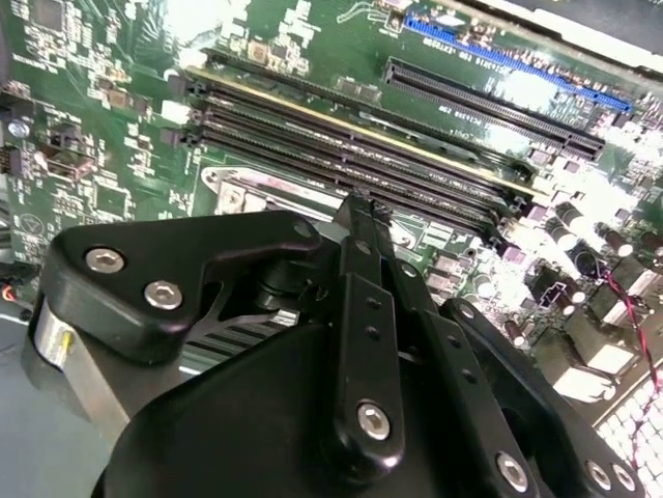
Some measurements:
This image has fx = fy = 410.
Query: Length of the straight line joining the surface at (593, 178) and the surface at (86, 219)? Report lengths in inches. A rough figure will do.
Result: 9in
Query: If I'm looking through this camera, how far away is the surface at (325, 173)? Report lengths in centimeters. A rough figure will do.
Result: 18cm
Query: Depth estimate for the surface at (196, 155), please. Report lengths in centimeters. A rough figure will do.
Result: 18cm
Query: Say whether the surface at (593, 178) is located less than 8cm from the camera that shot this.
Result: no
